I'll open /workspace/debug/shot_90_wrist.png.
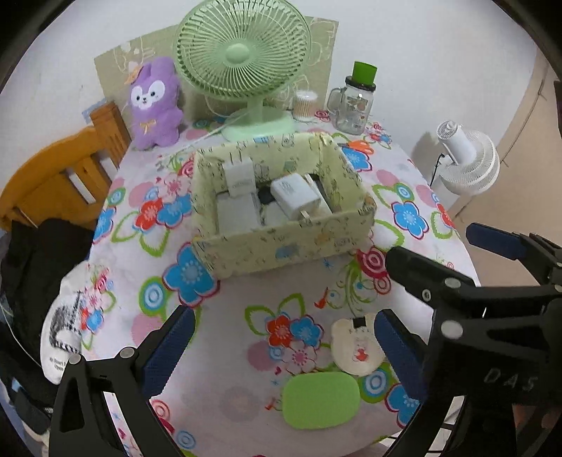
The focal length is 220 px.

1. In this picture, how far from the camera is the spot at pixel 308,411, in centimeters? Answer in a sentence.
The camera sees the spot at pixel 308,411 at a depth of 19.2 centimetres.
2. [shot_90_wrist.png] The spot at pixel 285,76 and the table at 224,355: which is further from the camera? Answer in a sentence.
Of the spot at pixel 285,76 and the table at 224,355, the one farther from the camera is the spot at pixel 285,76.
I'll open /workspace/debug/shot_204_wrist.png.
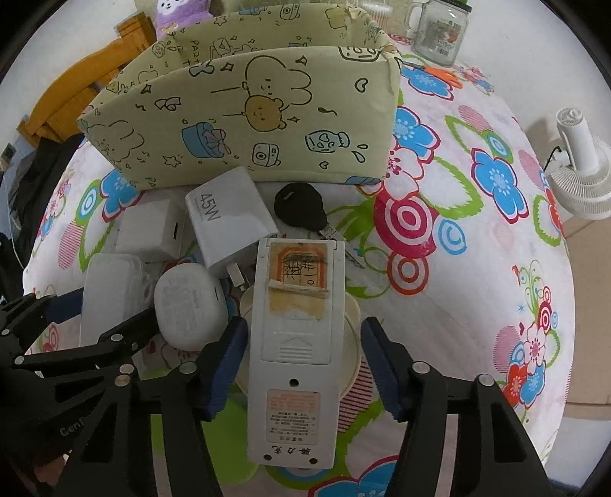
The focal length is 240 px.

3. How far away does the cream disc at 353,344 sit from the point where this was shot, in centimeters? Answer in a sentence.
Relative to the camera, the cream disc at 353,344 sits at a depth of 12.1 centimetres.
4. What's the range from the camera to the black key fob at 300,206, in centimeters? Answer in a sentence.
The distance between the lens and the black key fob at 300,206 is 15.2 centimetres.
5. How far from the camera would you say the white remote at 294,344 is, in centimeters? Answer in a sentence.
Along the camera's viewing axis, the white remote at 294,344 is 10.2 centimetres out.
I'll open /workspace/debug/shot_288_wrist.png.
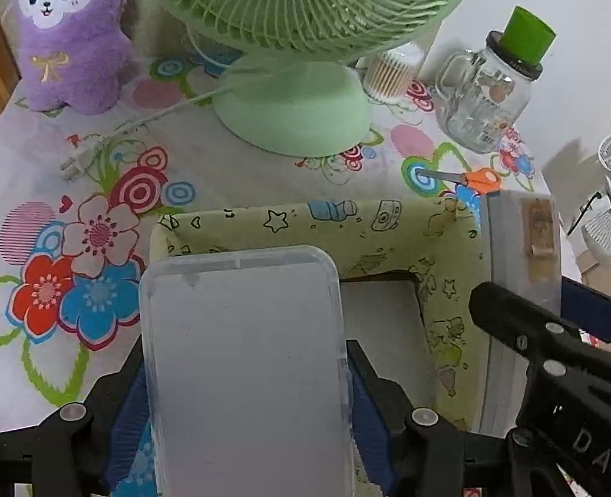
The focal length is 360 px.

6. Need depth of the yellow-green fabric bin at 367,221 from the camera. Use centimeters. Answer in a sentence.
In camera coordinates, the yellow-green fabric bin at 367,221 has a depth of 20.7 centimetres.
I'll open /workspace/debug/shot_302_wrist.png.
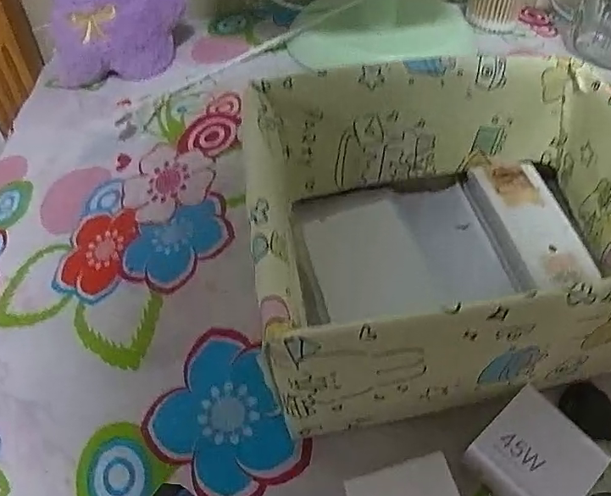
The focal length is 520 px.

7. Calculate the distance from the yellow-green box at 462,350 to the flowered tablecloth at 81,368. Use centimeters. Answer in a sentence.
The direct distance between the yellow-green box at 462,350 and the flowered tablecloth at 81,368 works out to 21.0 centimetres.
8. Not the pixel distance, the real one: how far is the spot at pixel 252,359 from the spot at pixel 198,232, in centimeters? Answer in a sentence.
distance from the spot at pixel 252,359 to the spot at pixel 198,232 is roughly 9.9 centimetres
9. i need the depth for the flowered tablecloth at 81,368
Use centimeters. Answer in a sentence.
From the look of it, the flowered tablecloth at 81,368 is 27.2 centimetres from the camera.
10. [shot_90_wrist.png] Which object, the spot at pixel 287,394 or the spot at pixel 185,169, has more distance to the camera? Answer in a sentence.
In terms of distance to the camera, between the spot at pixel 287,394 and the spot at pixel 185,169 the larger belongs to the spot at pixel 185,169.
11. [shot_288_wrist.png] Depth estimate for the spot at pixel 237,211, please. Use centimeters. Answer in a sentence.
From the look of it, the spot at pixel 237,211 is 18.4 centimetres from the camera.
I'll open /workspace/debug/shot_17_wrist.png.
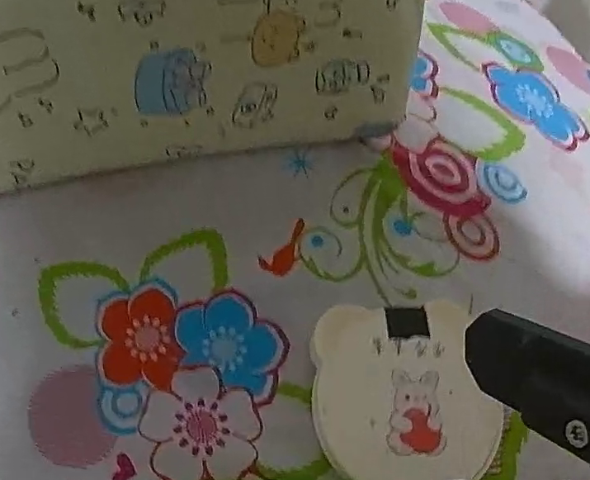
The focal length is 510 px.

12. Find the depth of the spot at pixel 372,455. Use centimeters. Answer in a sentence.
From the lens, the spot at pixel 372,455 is about 15.5 centimetres away.
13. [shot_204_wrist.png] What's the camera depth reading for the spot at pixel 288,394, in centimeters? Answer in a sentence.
The estimated depth of the spot at pixel 288,394 from the camera is 9.5 centimetres.
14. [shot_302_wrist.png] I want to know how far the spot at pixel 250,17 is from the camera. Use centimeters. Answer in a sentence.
The z-distance from the camera to the spot at pixel 250,17 is 51.1 centimetres.
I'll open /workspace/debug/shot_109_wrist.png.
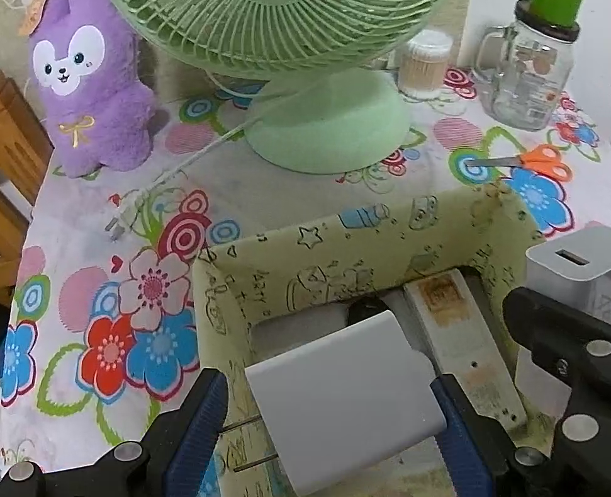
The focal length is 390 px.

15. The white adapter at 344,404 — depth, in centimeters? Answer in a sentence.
From the look of it, the white adapter at 344,404 is 9.4 centimetres from the camera.
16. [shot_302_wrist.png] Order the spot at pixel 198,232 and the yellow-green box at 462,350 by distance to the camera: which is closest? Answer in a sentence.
Weighing the spot at pixel 198,232 against the yellow-green box at 462,350 for camera distance, the nearer is the yellow-green box at 462,350.
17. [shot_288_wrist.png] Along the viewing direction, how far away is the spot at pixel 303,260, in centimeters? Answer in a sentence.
The spot at pixel 303,260 appears at a camera distance of 10.0 centimetres.
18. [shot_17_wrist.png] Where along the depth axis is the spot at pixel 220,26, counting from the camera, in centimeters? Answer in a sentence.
The spot at pixel 220,26 has a depth from the camera of 16.8 centimetres.
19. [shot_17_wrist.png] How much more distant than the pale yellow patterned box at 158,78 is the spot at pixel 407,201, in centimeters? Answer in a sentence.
Along the depth axis, the spot at pixel 407,201 lies beyond the pale yellow patterned box at 158,78 by 5.7 centimetres.
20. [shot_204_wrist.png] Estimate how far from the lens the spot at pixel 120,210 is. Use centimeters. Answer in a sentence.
The z-distance from the camera to the spot at pixel 120,210 is 16.6 centimetres.
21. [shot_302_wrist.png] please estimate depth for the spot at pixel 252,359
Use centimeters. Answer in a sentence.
From the lens, the spot at pixel 252,359 is about 26.6 centimetres away.
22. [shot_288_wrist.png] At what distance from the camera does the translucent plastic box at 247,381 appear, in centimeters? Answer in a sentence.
The translucent plastic box at 247,381 is at a depth of 9.0 centimetres.
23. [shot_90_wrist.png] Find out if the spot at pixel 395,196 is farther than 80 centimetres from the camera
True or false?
false
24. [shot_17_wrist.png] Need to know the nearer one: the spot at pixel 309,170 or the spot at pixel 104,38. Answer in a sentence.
From the camera's viewpoint, the closer of the spot at pixel 309,170 and the spot at pixel 104,38 is the spot at pixel 104,38.
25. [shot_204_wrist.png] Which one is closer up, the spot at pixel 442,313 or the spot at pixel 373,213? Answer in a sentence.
Between the spot at pixel 373,213 and the spot at pixel 442,313, the nearer to the camera turns out to be the spot at pixel 442,313.
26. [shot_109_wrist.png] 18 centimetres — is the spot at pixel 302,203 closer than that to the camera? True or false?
false
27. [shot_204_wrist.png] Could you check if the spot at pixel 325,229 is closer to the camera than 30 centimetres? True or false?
true
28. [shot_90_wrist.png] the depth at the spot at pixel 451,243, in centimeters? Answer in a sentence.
The range from the camera to the spot at pixel 451,243 is 32.3 centimetres.
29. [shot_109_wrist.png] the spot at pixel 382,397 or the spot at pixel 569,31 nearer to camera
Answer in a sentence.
Between the spot at pixel 382,397 and the spot at pixel 569,31, the lens is nearest to the spot at pixel 382,397.
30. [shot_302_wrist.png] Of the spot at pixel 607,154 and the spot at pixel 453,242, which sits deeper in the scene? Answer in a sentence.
Comparing the spot at pixel 453,242 and the spot at pixel 607,154, the more distant object is the spot at pixel 453,242.
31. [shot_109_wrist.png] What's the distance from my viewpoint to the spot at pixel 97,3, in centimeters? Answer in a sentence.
The depth of the spot at pixel 97,3 is 27.5 centimetres.
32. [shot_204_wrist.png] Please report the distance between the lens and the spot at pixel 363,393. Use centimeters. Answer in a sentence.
From the look of it, the spot at pixel 363,393 is 12.0 centimetres from the camera.
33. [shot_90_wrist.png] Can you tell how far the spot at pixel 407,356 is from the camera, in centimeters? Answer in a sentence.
The spot at pixel 407,356 lies at roughly 6.7 centimetres from the camera.
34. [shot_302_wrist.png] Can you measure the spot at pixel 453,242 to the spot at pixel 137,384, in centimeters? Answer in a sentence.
The spot at pixel 453,242 and the spot at pixel 137,384 sit about 19.5 centimetres from each other.
